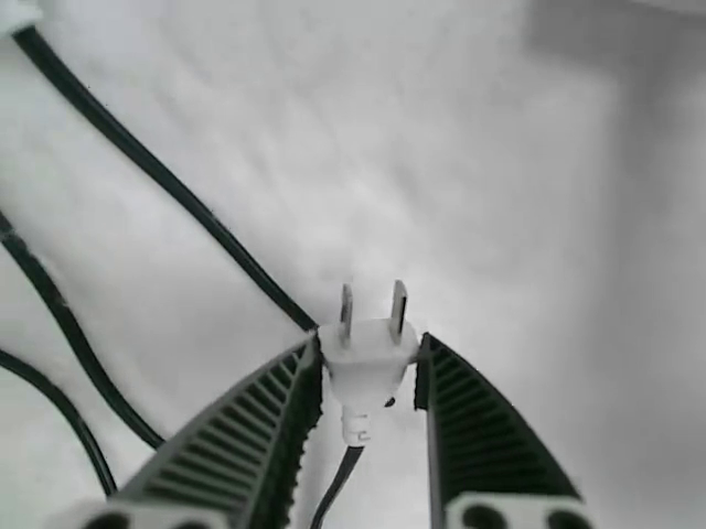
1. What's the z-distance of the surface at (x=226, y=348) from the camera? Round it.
about 0.14 metres
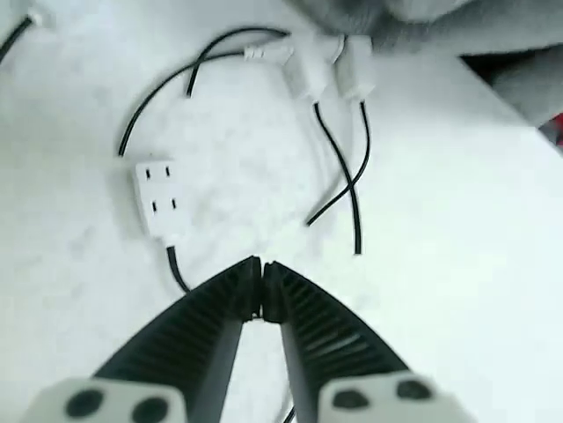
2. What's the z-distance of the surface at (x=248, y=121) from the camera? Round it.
about 0.31 metres
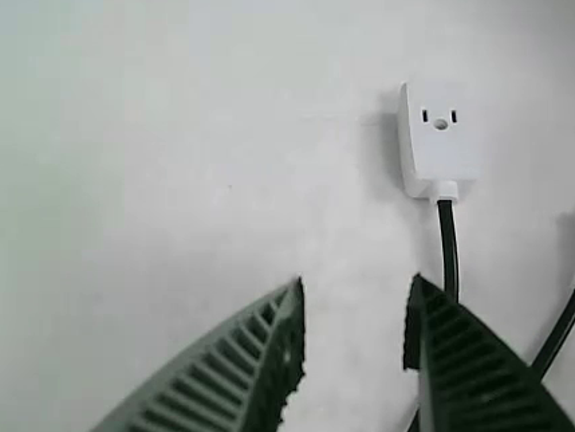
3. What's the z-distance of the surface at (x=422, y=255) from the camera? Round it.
about 0.21 metres
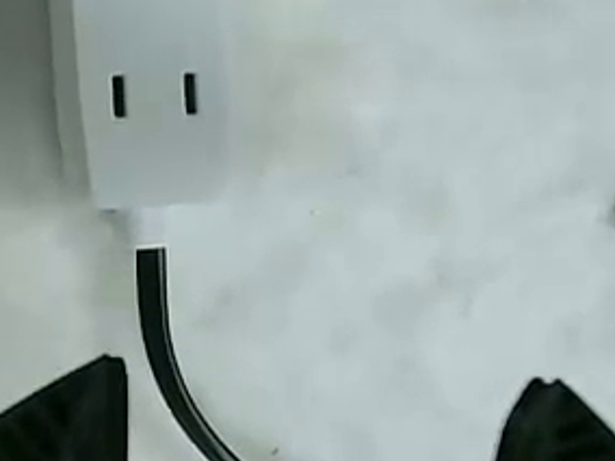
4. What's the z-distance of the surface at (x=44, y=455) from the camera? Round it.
about 0.11 metres
